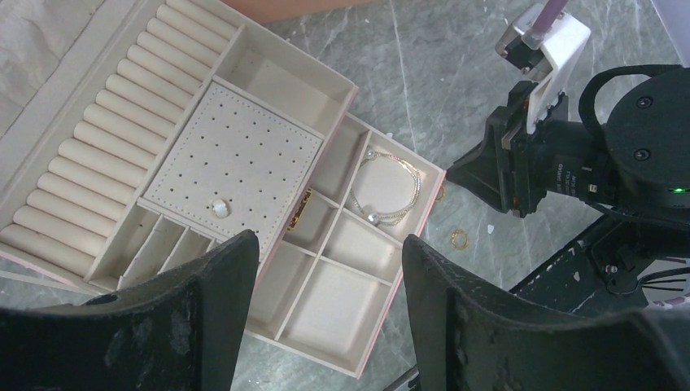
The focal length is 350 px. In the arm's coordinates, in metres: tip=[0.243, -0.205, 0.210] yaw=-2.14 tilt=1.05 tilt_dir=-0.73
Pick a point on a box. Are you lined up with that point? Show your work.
Box: pixel (199, 121)
Spot straight below the gripper: (286, 243)
Gap right in the picture ≈ -0.073 m
Gap up in the picture ≈ 0.088 m
Picture right, in the arm's axes = (cos(yaw), sin(yaw)) = (cos(-2.14), sin(-2.14)) = (-0.539, -0.842)
Picture up, in the arm's axes = (-sin(yaw), cos(yaw)) = (0.842, -0.539)
Move = gap right × picture right + gap up × picture up = -0.073 × (-0.539, -0.842) + 0.088 × (0.842, -0.539) = (0.113, 0.014) m
New position = tip + move = (0.243, -0.205) + (0.113, 0.014) = (0.356, -0.191) m
Distance to move = √(0.113² + 0.014²) = 0.114 m
Lined up (within 0.02 m)? 0.114 ≥ 0.02, so no
